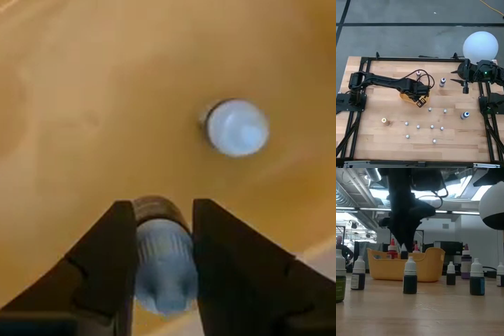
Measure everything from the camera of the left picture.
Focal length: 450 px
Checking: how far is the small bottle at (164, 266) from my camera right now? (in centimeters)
9.0 centimeters

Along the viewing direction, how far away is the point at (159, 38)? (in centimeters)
17.6 centimeters

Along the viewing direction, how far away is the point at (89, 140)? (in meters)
0.178 meters

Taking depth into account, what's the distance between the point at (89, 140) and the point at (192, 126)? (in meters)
0.041 meters

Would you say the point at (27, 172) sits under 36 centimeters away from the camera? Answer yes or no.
yes

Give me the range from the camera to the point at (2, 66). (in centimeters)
17.0 centimeters

